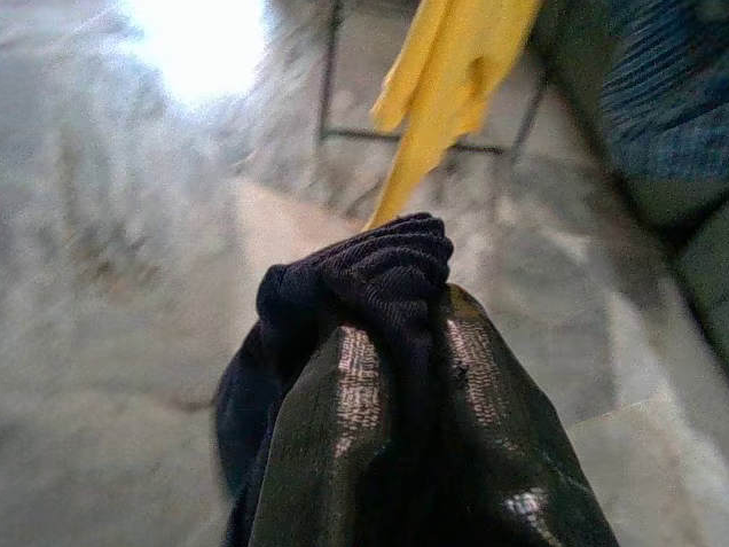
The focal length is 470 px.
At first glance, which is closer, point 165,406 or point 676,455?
point 165,406

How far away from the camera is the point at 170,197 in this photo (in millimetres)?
908

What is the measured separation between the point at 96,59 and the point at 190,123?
28.1 cm

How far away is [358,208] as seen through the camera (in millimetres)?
1019

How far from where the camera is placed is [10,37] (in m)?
1.026

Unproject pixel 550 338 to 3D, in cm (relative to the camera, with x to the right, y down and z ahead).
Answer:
(38.8, 13.7, 96.0)

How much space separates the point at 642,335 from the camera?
1038 millimetres

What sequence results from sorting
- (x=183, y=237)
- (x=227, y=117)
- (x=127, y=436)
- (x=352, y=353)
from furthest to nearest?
1. (x=227, y=117)
2. (x=183, y=237)
3. (x=127, y=436)
4. (x=352, y=353)

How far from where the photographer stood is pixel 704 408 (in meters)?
0.971

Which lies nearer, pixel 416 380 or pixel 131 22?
pixel 416 380

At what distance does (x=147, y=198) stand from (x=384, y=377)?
94.4 centimetres

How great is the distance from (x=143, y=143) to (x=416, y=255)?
1032mm

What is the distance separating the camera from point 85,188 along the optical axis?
87.5 cm

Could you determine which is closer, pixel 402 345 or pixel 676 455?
pixel 402 345

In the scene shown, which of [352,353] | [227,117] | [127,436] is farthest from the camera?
[227,117]

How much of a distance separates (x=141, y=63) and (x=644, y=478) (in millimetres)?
1392

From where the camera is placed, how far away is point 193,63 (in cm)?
114.6

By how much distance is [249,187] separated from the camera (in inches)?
38.25

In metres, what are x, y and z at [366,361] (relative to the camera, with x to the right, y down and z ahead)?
(0.000, 0.012, 0.065)

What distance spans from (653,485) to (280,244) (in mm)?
839

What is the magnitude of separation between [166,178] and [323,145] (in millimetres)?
365

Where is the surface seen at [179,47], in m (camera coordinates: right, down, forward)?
(-0.467, -0.570, 1.165)

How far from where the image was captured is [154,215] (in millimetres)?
880
